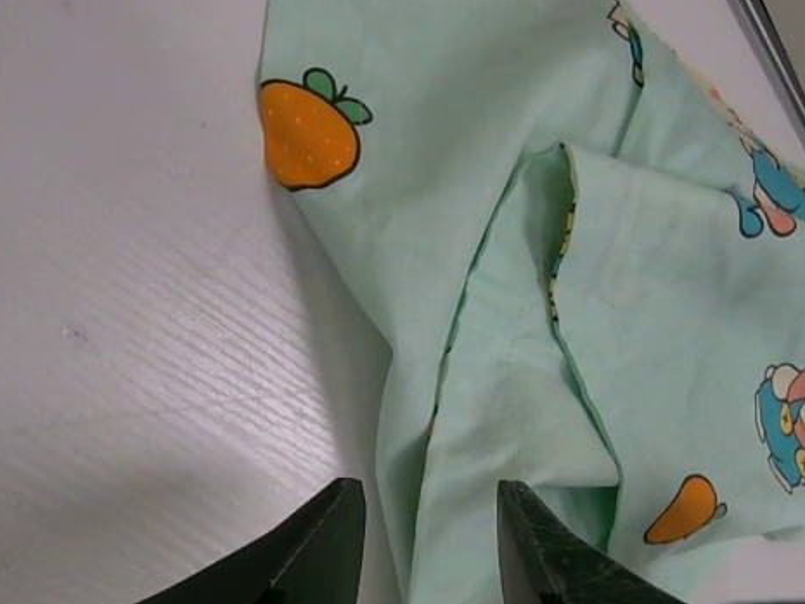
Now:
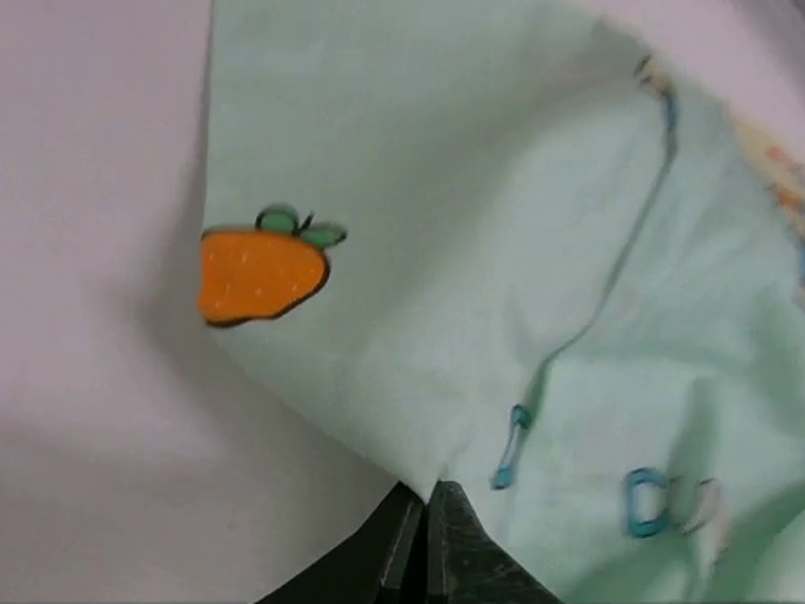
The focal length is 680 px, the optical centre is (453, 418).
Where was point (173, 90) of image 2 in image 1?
out of view
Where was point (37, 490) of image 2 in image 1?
[224, 223]
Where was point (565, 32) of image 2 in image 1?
out of view
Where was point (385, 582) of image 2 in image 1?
on the gripper
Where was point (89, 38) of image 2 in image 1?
out of view
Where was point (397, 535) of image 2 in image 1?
on the gripper
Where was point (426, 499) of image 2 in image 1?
on the gripper
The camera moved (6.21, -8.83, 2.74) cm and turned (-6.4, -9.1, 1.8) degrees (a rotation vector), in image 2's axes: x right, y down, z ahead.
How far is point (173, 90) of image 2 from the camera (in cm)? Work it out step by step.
Same point in image 1: out of view, so can't triangulate
Depth by eye ≈ 16.2 cm
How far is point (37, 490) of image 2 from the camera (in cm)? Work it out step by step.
Same point in image 1: (224, 223)
Lens distortion: small
With the camera's turn undone = (224, 223) rotated by (6.4, 9.1, -1.8) degrees = (326, 153)
Shift in y = 153 − 490 = -337 px
Pixels from centre = 153 − 418 = -265 px
Depth = (focal length × move down − pixels from centre × move ahead) ÷ shift = (680 × (-8.83) − (-265) × 2.74) ÷ (-337) = (-6004.4 − (-726.1)) ÷ (-337) = -5278.3 ÷ (-337) = 15.7 cm
